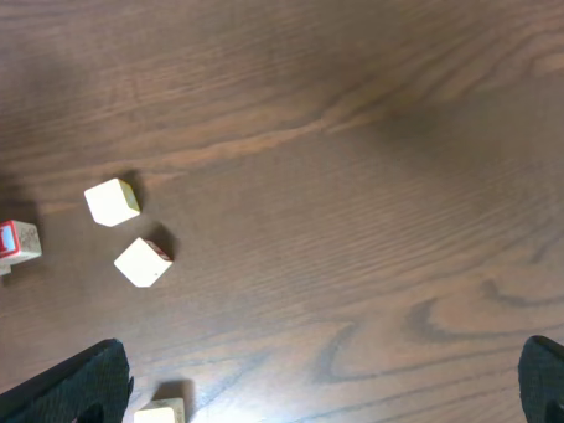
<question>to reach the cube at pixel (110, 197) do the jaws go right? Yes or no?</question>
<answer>No</answer>
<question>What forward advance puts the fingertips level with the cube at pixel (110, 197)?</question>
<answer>Something like 9.9 in.</answer>
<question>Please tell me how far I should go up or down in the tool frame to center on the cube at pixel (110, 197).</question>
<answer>The gripper should go 2.1 in down.</answer>
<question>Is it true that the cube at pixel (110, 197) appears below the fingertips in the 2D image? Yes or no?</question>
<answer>No.</answer>
